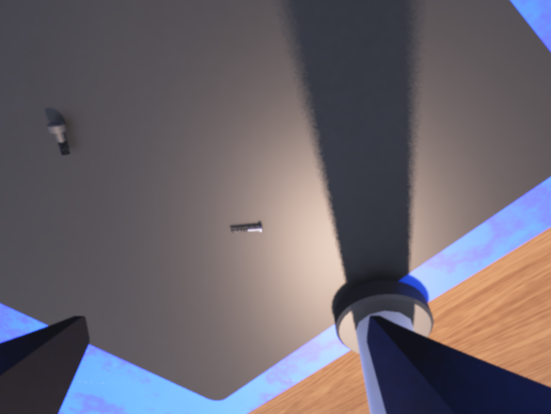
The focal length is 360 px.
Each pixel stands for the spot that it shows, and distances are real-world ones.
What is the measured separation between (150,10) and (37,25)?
0.075 metres

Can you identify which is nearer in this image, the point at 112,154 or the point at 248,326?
the point at 112,154

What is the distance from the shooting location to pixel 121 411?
48.4cm

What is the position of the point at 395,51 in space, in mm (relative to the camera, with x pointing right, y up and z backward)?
(74, 96, -227)

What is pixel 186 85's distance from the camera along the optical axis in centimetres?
24.2

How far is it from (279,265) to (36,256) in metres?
0.230

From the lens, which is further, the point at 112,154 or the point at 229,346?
the point at 229,346

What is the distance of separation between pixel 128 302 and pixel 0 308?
14.6 cm

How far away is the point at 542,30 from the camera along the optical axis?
0.218m

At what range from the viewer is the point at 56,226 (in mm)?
312

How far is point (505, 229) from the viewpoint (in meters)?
0.296

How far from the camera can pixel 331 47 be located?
226mm

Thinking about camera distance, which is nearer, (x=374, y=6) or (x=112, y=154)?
(x=374, y=6)

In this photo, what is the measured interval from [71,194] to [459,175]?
307mm

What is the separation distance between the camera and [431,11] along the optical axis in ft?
0.704

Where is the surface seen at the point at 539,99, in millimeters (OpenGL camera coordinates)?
(171, 70, -240)

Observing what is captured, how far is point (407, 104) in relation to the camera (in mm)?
244
